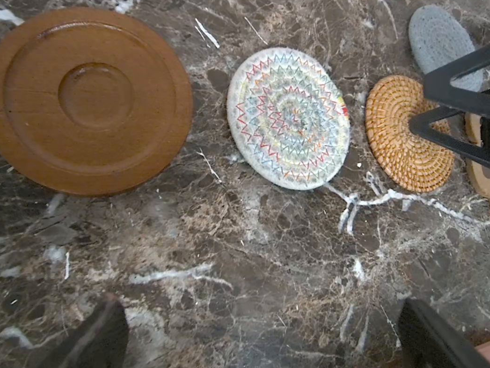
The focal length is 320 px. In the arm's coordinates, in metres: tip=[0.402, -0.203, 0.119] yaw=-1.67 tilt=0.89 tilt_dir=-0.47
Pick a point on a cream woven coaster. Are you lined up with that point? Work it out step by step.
Cream woven coaster: pixel (288, 112)
Where the gripper would land if it went straight down: (186, 293)
Error right in the image ~ 0.066 m
Error up in the image ~ 0.115 m
Image right, in the arm's axes = (cos(yaw), sin(yaw)) = (cos(-1.67), sin(-1.67)) = (-0.099, -0.995)
Image up, in the arm's axes = (-sin(yaw), cos(yaw)) = (0.995, -0.099)
Move = error right * image right + error up * image up = 0.066 * (-0.099, -0.995) + 0.115 * (0.995, -0.099) = (0.108, -0.077) m
New position = tip + move = (0.402, -0.203) + (0.108, -0.077) = (0.510, -0.280) m
Distance to move = sqrt(0.108**2 + (-0.077)**2) = 0.133 m
Lined up (within 0.02 m)? 0.133 >= 0.02, so no
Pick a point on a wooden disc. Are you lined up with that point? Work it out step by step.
Wooden disc: pixel (85, 99)
Where the gripper would land if it went straight down: (186, 293)
Error right in the image ~ -0.068 m
Error up in the image ~ 0.101 m
Image right, in the arm's axes = (cos(yaw), sin(yaw)) = (cos(-1.67), sin(-1.67)) = (-0.099, -0.995)
Image up, in the arm's axes = (-sin(yaw), cos(yaw)) = (0.995, -0.099)
Move = error right * image right + error up * image up = -0.068 * (-0.099, -0.995) + 0.101 * (0.995, -0.099) = (0.107, 0.058) m
New position = tip + move = (0.402, -0.203) + (0.107, 0.058) = (0.509, -0.145) m
Distance to move = sqrt(0.107**2 + 0.058**2) = 0.122 m
Lined up (within 0.02 m)? 0.122 >= 0.02, so no
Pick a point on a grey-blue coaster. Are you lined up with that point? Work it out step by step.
Grey-blue coaster: pixel (439, 42)
Where the gripper would land if it went straight down: (186, 293)
Error right in the image ~ 0.257 m
Error up in the image ~ 0.227 m
Image right, in the arm's axes = (cos(yaw), sin(yaw)) = (cos(-1.67), sin(-1.67)) = (-0.099, -0.995)
Image up, in the arm's axes = (-sin(yaw), cos(yaw)) = (0.995, -0.099)
Move = error right * image right + error up * image up = 0.257 * (-0.099, -0.995) + 0.227 * (0.995, -0.099) = (0.200, -0.278) m
New position = tip + move = (0.402, -0.203) + (0.200, -0.278) = (0.602, -0.481) m
Distance to move = sqrt(0.200**2 + (-0.278)**2) = 0.342 m
Lined up (within 0.02 m)? 0.342 >= 0.02, so no
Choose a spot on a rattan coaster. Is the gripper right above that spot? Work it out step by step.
Rattan coaster: pixel (401, 146)
Where the gripper would land if it went straight down: (186, 293)
Error right in the image ~ 0.181 m
Error up in the image ~ 0.105 m
Image right, in the arm's axes = (cos(yaw), sin(yaw)) = (cos(-1.67), sin(-1.67)) = (-0.099, -0.995)
Image up, in the arm's axes = (-sin(yaw), cos(yaw)) = (0.995, -0.099)
Move = error right * image right + error up * image up = 0.181 * (-0.099, -0.995) + 0.105 * (0.995, -0.099) = (0.087, -0.190) m
New position = tip + move = (0.402, -0.203) + (0.087, -0.190) = (0.489, -0.393) m
Distance to move = sqrt(0.087**2 + (-0.190)**2) = 0.209 m
Lined up (within 0.02 m)? 0.209 >= 0.02, so no
